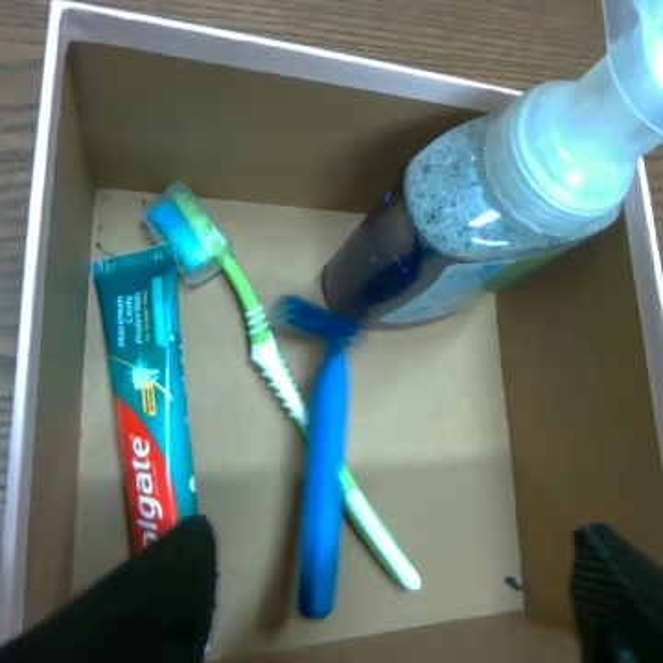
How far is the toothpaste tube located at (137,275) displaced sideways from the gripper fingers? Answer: 0.098 m to the left
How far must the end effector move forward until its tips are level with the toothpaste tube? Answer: 0.140 m
